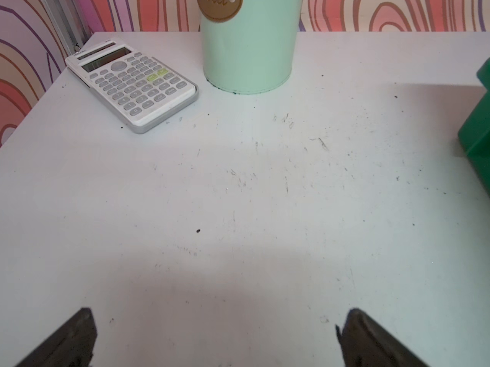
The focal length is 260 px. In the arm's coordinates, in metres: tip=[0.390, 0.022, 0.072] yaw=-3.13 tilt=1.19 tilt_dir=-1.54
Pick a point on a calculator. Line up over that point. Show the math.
Calculator: pixel (133, 85)
Going straight down, the gripper lands at: (223, 353)
Error right in the picture ≈ -0.091 m
Error up in the picture ≈ 0.227 m
Picture right, in the arm's axes = (cos(yaw), sin(yaw)) = (cos(-3.13), sin(-3.13)) = (-1.000, -0.012)
Picture up, in the arm's axes = (-sin(yaw), cos(yaw)) = (0.012, -1.000)
Move = error right × picture right + error up × picture up = -0.091 × (-1.000, -0.012) + 0.227 × (0.012, -1.000) = (0.094, -0.226) m
Goal = tip + move = (0.390, 0.022) + (0.094, -0.226) = (0.484, -0.204) m
Length of the move = √(0.094² + (-0.226)²) = 0.245 m
Lined up to begin with (within 0.02 m)? 0.245 ≥ 0.02, so no
